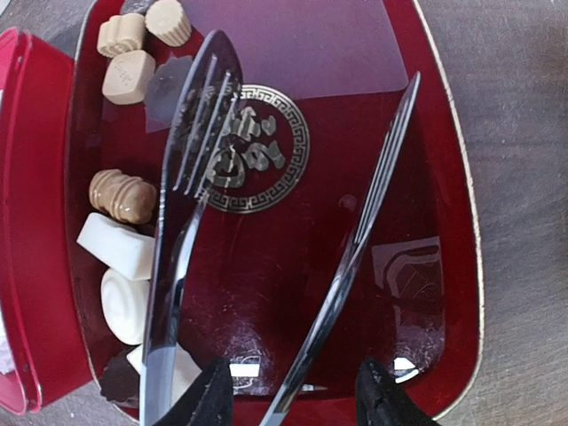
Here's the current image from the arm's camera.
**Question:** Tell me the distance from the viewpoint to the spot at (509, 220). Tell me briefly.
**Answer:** Estimated at 106 mm.

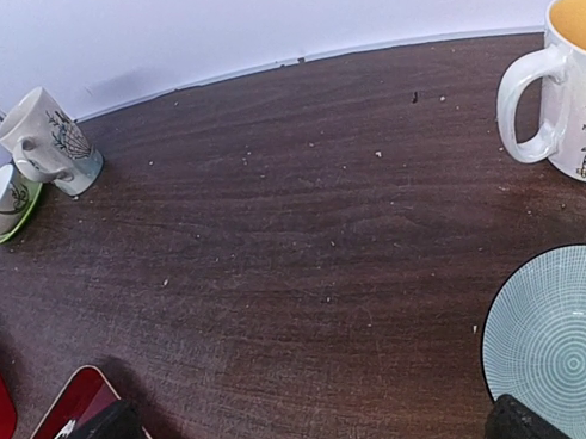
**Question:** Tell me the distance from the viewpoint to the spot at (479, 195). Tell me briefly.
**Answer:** Estimated at 286 mm.

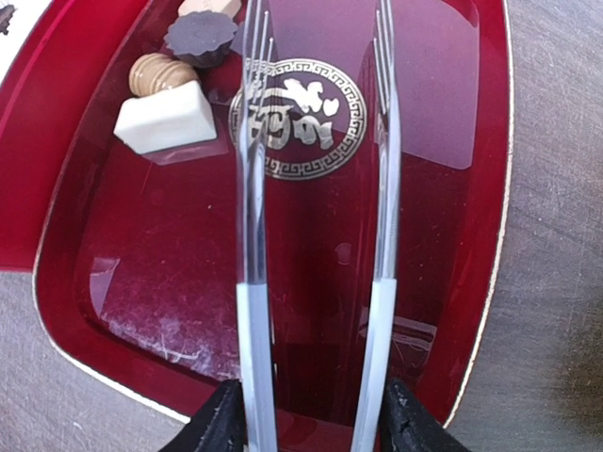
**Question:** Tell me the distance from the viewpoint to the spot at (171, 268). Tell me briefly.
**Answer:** Estimated at 114 mm.

